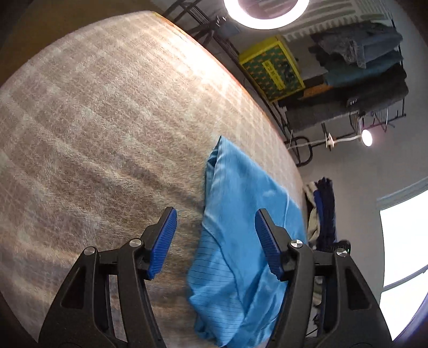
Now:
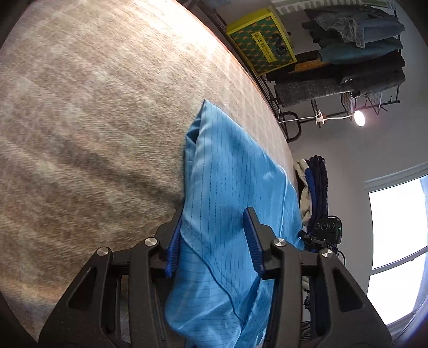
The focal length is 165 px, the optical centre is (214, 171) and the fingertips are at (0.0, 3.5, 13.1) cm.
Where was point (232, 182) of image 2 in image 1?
[238, 195]
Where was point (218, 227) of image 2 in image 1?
[228, 223]
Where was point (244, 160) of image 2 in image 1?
[248, 180]
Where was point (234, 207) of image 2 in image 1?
[242, 213]
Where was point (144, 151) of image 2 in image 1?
[179, 171]
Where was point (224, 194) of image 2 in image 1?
[232, 202]
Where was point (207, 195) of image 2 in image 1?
[221, 202]
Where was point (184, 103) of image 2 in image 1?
[205, 137]
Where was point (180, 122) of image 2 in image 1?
[203, 151]
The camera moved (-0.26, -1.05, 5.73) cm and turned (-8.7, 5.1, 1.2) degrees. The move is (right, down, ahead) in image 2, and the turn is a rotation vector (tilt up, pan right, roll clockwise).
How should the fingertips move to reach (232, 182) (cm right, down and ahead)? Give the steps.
Match in image 1: (238, 195)
Lens distortion: too large to triangulate
Depth: about 14.1 cm
Right of the camera = (x - centre x) * depth / focal length = (232 - 214) * 14.1 / 165 = 1.5 cm
Down from the camera = (y - centre y) * depth / focal length = (182 - 171) * 14.1 / 165 = 0.9 cm
From the fingertips = (right, down, depth) - fingertips = (1.5, 0.9, 14.1) - (0.0, 3.5, 13.1) = (1.5, -2.6, 1.0) cm
Is that point where the fingertips would close? no
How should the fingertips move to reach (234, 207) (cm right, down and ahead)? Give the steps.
Match in image 1: (242, 213)
Lens distortion: too large to triangulate
Depth: about 13.6 cm
Right of the camera = (x - centre x) * depth / focal length = (234 - 214) * 13.6 / 165 = 1.6 cm
Down from the camera = (y - centre y) * depth / focal length = (207 - 171) * 13.6 / 165 = 3.0 cm
From the fingertips = (right, down, depth) - fingertips = (1.6, 3.0, 13.6) - (0.0, 3.5, 13.1) = (1.6, -0.5, 0.5) cm
Is that point where the fingertips would close? maybe
